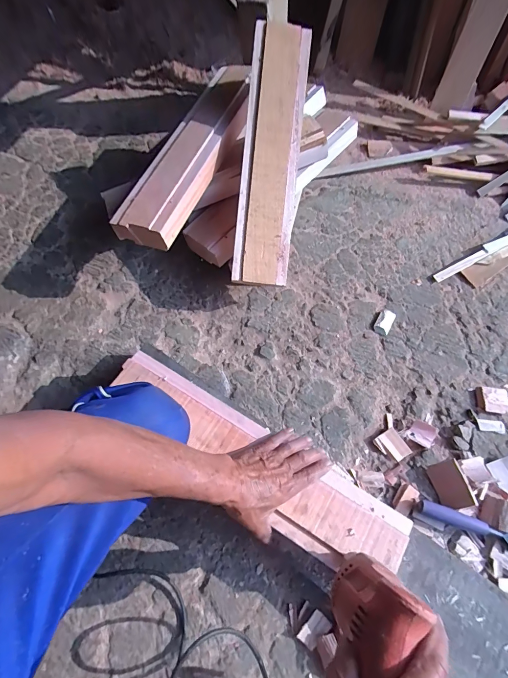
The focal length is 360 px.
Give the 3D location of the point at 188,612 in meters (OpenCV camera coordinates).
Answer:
(-0.100, 0.419, 0.547)

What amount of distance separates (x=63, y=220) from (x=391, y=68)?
106.5 centimetres

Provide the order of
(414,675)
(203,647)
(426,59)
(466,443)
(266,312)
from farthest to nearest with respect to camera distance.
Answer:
(426,59) → (266,312) → (466,443) → (203,647) → (414,675)

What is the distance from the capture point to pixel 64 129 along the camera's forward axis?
40.23 inches

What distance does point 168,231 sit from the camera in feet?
2.092

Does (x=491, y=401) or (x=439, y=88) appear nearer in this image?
(x=491, y=401)

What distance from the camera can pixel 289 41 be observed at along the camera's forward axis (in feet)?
2.274

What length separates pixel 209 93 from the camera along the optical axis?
76.6 cm

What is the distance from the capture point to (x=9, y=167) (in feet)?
3.160

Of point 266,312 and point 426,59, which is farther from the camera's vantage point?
point 426,59

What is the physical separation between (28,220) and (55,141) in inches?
10.75

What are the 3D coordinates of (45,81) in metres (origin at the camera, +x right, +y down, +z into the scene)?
(-0.636, -0.783, 1.087)

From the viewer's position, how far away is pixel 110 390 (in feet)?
1.563

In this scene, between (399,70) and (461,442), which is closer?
(461,442)

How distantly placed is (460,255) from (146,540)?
2.967 ft

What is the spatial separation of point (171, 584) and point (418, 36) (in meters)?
1.464

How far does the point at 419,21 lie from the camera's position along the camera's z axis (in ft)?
3.298

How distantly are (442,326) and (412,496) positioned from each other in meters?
0.365

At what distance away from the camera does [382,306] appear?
0.796m

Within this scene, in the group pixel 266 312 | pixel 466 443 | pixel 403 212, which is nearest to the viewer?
pixel 466 443

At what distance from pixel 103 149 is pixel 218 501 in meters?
1.014

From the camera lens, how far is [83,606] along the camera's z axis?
546 millimetres

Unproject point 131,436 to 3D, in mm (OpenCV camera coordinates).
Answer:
(-117, 94, 342)
